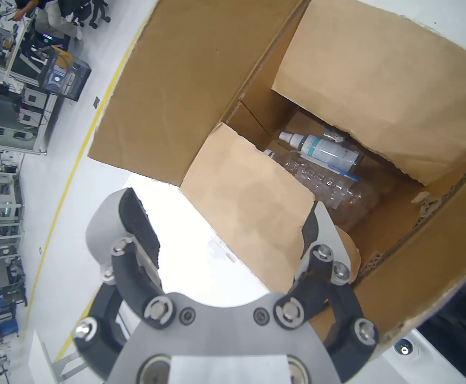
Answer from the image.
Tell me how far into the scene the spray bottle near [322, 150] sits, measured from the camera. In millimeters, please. about 281 mm
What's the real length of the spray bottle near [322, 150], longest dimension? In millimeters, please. about 140 mm
